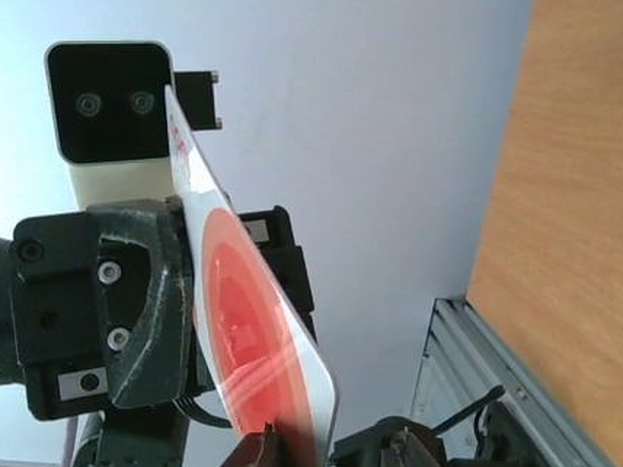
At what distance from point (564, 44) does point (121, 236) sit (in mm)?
440

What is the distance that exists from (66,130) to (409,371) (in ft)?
2.03

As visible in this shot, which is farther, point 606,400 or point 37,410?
point 606,400

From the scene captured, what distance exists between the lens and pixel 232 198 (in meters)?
0.65

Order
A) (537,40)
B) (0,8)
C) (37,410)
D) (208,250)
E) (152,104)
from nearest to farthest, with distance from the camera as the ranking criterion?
(208,250), (37,410), (152,104), (537,40), (0,8)

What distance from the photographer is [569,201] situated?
1.433ft

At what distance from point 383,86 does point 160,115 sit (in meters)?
0.45

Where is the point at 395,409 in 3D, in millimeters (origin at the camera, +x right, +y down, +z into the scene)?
(112, 236, 755)

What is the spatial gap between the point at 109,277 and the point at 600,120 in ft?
1.21

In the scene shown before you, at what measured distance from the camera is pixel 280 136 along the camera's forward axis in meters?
0.64

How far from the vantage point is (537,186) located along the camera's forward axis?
491 millimetres

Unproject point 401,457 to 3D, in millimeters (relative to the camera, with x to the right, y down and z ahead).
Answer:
(13, 32, 81)

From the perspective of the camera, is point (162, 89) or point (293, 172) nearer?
point (162, 89)

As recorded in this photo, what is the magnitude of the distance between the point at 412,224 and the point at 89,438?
45.7cm

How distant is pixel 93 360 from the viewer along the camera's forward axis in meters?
0.20

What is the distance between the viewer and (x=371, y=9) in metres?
0.61

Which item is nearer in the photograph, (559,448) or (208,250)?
(208,250)

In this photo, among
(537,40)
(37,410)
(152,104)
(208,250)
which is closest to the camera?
(208,250)

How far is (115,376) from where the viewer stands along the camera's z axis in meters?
0.17

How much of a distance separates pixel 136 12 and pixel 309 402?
59.3 centimetres

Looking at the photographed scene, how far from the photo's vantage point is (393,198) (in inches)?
26.20

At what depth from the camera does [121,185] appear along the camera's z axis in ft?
0.69

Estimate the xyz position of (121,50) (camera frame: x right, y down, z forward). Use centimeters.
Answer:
(-6.6, -6.4, 20.4)
